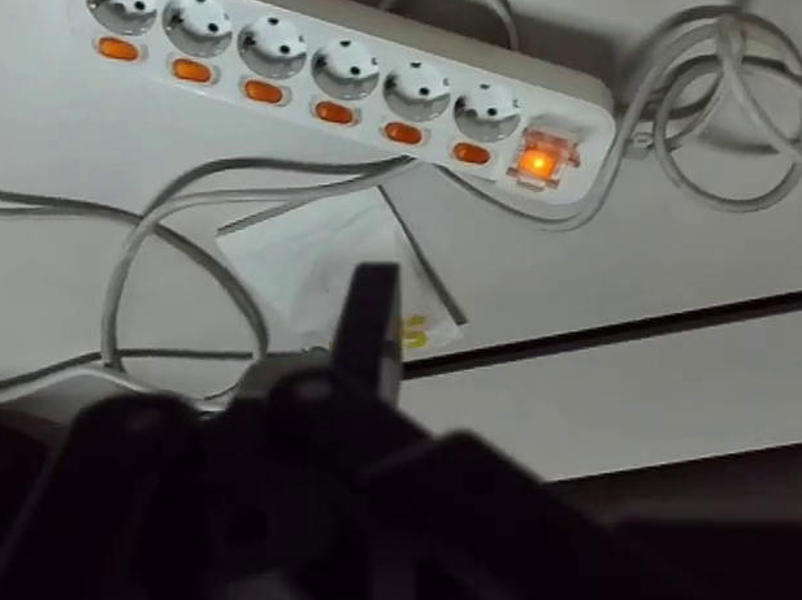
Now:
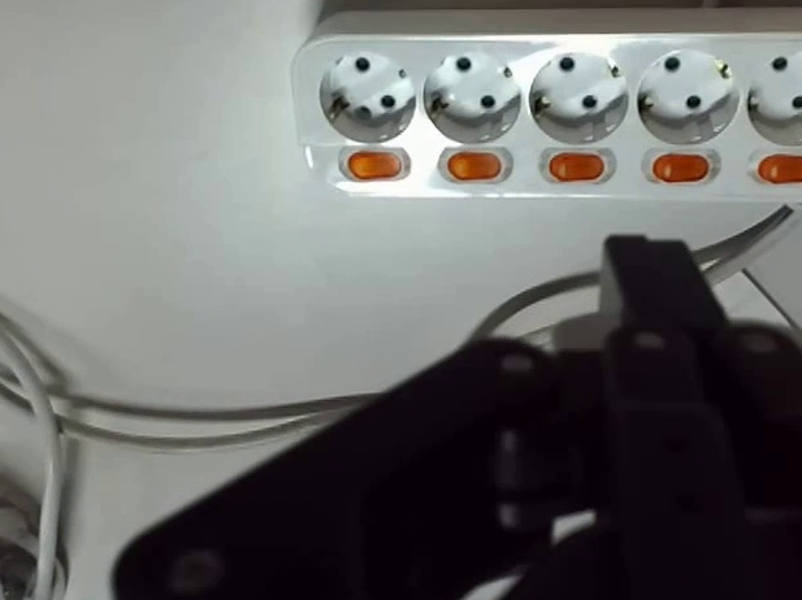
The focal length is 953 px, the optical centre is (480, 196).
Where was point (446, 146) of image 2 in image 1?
[173, 51]
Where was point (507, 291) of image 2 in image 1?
[204, 157]
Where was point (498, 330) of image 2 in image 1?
[197, 182]
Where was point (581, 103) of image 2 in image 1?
[279, 48]
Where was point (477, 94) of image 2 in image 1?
[206, 20]
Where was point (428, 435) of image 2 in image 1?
on the gripper
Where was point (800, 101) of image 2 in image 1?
[424, 91]
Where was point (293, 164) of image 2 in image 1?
[61, 23]
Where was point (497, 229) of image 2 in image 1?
[209, 112]
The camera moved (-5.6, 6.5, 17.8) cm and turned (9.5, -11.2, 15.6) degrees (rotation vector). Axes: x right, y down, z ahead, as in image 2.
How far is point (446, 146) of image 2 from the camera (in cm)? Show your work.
Match in image 1: (173, 51)
Lens distortion: small
Corrected for the turn = (173, 51) rotated by (-9.5, 11.2, -15.6) degrees = (363, 270)
Shift in y = 270 - 146 = 124 px
Pixels from centre = 270 - 196 = 74 px
Depth = (focal length * move down - pixels from centre * move ahead) / shift = (953 * 6.5 - 74 * 17.8) / 124 = (6194.5 - 1317.2) / 124 = 4877.3 / 124 = 39.3 cm
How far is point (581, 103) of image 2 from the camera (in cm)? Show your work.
Match in image 1: (279, 48)
Lens distortion: small
Corrected for the turn = (279, 48) rotated by (-9.5, 11.2, -15.6) degrees = (457, 240)
Shift in y = 240 - 103 = 137 px
Pixels from centre = 240 - 196 = 44 px
Depth = (focal length * move down - pixels from centre * move ahead) / shift = (953 * 6.5 - 44 * 17.8) / 137 = (6194.5 - 783.2) / 137 = 5411.3 / 137 = 39.5 cm
